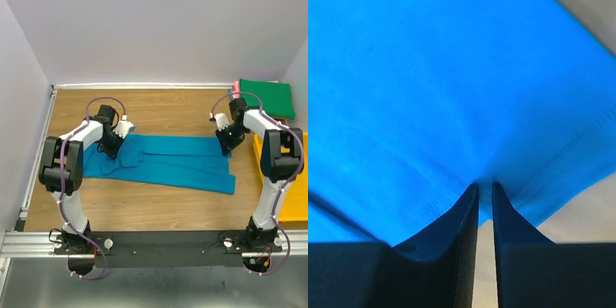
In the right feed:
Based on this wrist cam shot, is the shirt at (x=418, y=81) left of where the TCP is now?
Yes.

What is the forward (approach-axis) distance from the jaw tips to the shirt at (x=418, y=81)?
2.3 cm more.

